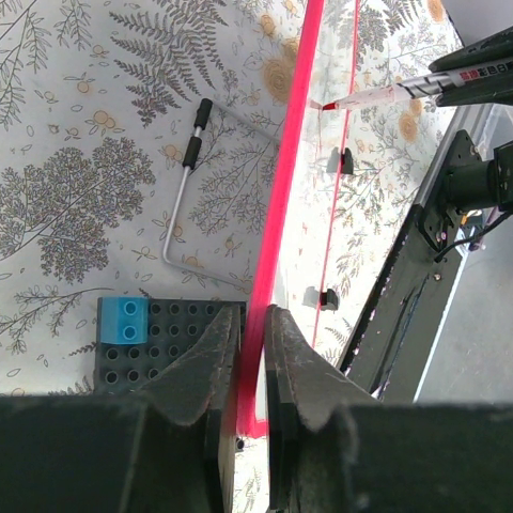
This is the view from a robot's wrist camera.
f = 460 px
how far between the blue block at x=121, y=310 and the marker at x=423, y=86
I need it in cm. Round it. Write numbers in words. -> twenty-three centimetres
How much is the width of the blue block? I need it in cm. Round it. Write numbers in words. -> three centimetres
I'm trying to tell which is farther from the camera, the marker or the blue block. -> the blue block
